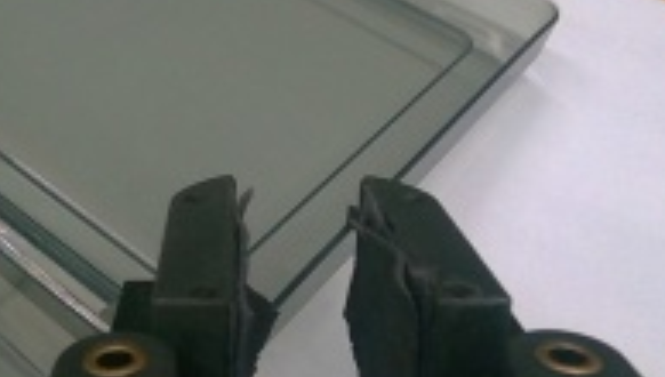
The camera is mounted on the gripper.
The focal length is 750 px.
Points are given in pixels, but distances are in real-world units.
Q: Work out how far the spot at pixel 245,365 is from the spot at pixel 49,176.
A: 80mm.
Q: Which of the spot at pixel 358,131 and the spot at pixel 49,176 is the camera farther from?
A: The spot at pixel 358,131.
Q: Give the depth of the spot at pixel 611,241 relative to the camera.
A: 172mm.
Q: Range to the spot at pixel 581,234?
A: 172mm.
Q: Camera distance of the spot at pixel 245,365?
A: 80mm.
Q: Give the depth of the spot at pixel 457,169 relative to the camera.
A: 178mm.
